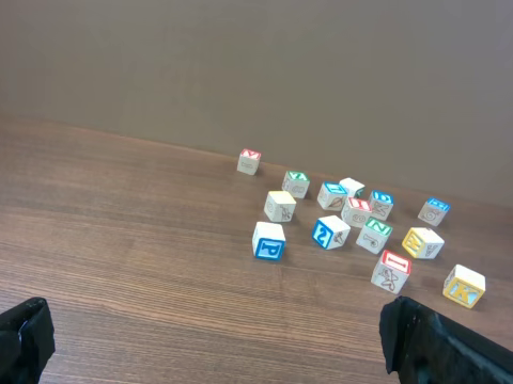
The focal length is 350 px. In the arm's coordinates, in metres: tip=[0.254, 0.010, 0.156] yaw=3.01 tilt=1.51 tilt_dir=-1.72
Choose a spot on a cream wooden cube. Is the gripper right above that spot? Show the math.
Cream wooden cube: at (280, 203)
Going straight down, the gripper lands: below the picture
Error right in the picture ≈ 0.103 m
Error up in the picture ≈ 0.320 m
Picture right, in the arm's axes = (cos(yaw), sin(yaw)) = (cos(3.01), sin(3.01)) = (-0.991, 0.131)
Picture up, in the arm's axes = (-sin(yaw), cos(yaw)) = (-0.131, -0.991)
Move = error right · picture right + error up · picture up = 0.103 · (-0.991, 0.131) + 0.320 · (-0.131, -0.991) = (-0.144, -0.304) m
New position = tip + move = (0.254, 0.010) + (-0.144, -0.304) = (0.110, -0.294) m
Length of the move = √((-0.144)² + (-0.304)²) = 0.336 m
Lined up (within 0.02 m)? 0.336 ≥ 0.02, so no
